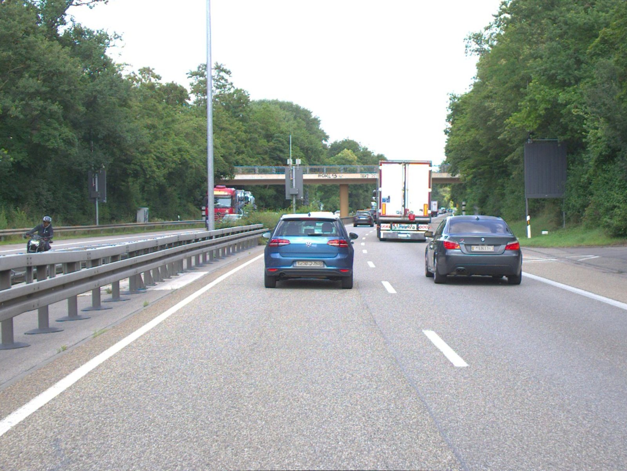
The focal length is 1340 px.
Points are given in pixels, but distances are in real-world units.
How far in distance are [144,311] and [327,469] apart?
12390 mm

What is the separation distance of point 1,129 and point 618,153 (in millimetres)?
35793

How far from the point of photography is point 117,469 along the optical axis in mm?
7939

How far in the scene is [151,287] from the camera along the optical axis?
25.6 metres

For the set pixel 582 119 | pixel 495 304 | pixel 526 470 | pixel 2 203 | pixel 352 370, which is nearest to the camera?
pixel 526 470

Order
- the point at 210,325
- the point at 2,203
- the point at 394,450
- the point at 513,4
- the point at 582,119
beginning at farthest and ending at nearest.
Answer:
the point at 2,203, the point at 513,4, the point at 582,119, the point at 210,325, the point at 394,450

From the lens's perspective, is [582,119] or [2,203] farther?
[2,203]

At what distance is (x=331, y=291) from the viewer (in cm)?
2490

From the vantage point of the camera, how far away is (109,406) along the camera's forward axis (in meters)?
10.4

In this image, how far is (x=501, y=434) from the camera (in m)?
9.29

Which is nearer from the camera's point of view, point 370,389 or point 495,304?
point 370,389

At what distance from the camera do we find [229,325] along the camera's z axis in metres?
17.8

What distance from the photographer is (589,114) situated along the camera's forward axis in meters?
60.4

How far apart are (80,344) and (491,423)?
6.83m

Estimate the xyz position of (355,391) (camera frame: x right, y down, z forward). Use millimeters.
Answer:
(357, 1311, 11379)

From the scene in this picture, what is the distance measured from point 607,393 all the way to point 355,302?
35.4 ft

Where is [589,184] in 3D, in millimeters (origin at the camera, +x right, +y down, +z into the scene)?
(12859, -2338, 62351)

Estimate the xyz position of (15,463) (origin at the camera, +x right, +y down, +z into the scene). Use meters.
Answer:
(-1.78, 1.35, 8.03)

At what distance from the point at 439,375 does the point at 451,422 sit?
2.75 meters

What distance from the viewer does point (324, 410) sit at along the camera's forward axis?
33.6ft

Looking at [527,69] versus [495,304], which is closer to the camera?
[495,304]

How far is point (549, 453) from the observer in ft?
28.4

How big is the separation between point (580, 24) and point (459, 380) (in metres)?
52.1
